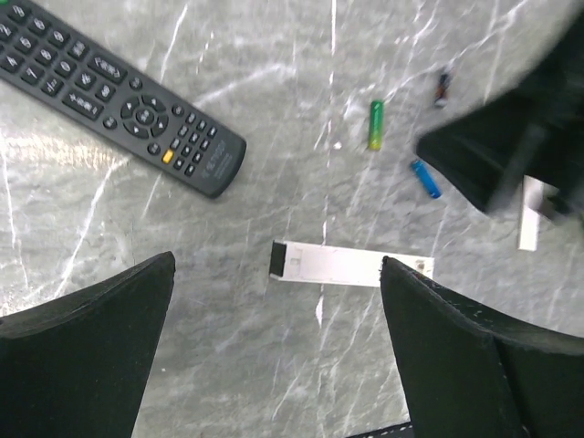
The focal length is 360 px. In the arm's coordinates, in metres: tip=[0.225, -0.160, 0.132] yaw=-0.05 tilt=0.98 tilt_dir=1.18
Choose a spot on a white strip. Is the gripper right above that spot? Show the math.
White strip: pixel (311, 264)
Spot straight below the gripper: (206, 247)
Gap right in the image ≈ 0.074 m
Gap up in the image ≈ -0.012 m
Image right, in the arm's axes = (cos(yaw), sin(yaw)) = (cos(-0.05), sin(-0.05)) = (0.999, -0.050)
Image up, in the arm's axes = (-sin(yaw), cos(yaw)) = (0.050, 0.999)
Move = gap right · image right + gap up · image up = 0.074 · (0.999, -0.050) + (-0.012) · (0.050, 0.999) = (0.073, -0.016) m
Target = tip + move = (0.225, -0.160) + (0.073, -0.016) = (0.298, -0.176) m
Length of the move = √(0.073² + (-0.016)²) = 0.075 m
Lined up (within 0.02 m)? 0.075 ≥ 0.02, so no
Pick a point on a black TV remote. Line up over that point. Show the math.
Black TV remote: pixel (51, 61)
Spot straight below the gripper: (206, 247)
Gap right in the image ≈ -0.095 m
Gap up in the image ≈ 0.107 m
Image right, in the arm's axes = (cos(yaw), sin(yaw)) = (cos(-0.05), sin(-0.05)) = (0.999, -0.050)
Image up, in the arm's axes = (-sin(yaw), cos(yaw)) = (0.050, 0.999)
Move = gap right · image right + gap up · image up = -0.095 · (0.999, -0.050) + 0.107 · (0.050, 0.999) = (-0.090, 0.112) m
Target = tip + move = (0.225, -0.160) + (-0.090, 0.112) = (0.135, -0.048) m
Length of the move = √((-0.090)² + 0.112²) = 0.144 m
Lined up before moving (within 0.02 m)? 0.144 ≥ 0.02, so no
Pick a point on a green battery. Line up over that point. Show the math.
Green battery: pixel (376, 118)
Spot straight below the gripper: (206, 247)
Gap right in the image ≈ 0.144 m
Gap up in the image ≈ 0.112 m
Image right, in the arm's axes = (cos(yaw), sin(yaw)) = (cos(-0.05), sin(-0.05)) = (0.999, -0.050)
Image up, in the arm's axes = (-sin(yaw), cos(yaw)) = (0.050, 0.999)
Move = gap right · image right + gap up · image up = 0.144 · (0.999, -0.050) + 0.112 · (0.050, 0.999) = (0.149, 0.105) m
Target = tip + move = (0.225, -0.160) + (0.149, 0.105) = (0.374, -0.055) m
Length of the move = √(0.149² + 0.105²) = 0.182 m
Lined up before moving (within 0.02 m)? 0.182 ≥ 0.02, so no
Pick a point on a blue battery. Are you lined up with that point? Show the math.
Blue battery: pixel (436, 195)
Spot straight below the gripper: (206, 247)
Gap right in the image ≈ 0.215 m
Gap up in the image ≈ 0.048 m
Image right, in the arm's axes = (cos(yaw), sin(yaw)) = (cos(-0.05), sin(-0.05)) = (0.999, -0.050)
Image up, in the arm's axes = (-sin(yaw), cos(yaw)) = (0.050, 0.999)
Move = gap right · image right + gap up · image up = 0.215 · (0.999, -0.050) + 0.048 · (0.050, 0.999) = (0.217, 0.037) m
Target = tip + move = (0.225, -0.160) + (0.217, 0.037) = (0.442, -0.123) m
Length of the move = √(0.217² + 0.037²) = 0.220 m
Lined up (within 0.02 m)? 0.220 ≥ 0.02, so no
